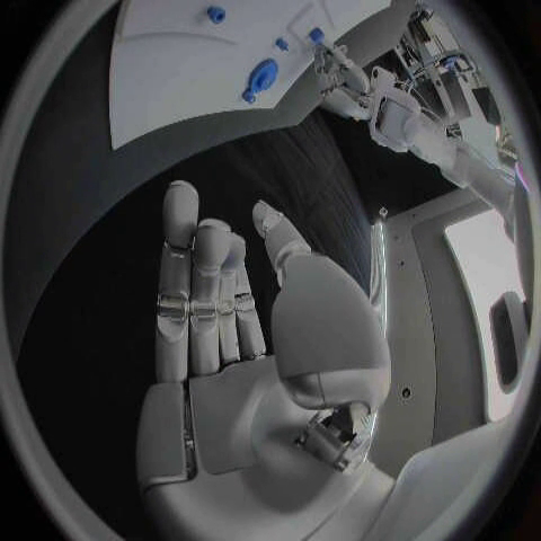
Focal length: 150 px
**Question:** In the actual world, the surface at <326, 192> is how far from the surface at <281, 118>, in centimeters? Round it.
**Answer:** ~126cm.

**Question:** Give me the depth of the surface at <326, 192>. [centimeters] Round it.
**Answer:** ~152cm.

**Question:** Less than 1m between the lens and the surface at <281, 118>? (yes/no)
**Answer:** Yes.

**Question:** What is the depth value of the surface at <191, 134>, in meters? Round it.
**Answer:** ~0.21m.

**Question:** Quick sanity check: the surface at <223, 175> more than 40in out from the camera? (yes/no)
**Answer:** No.

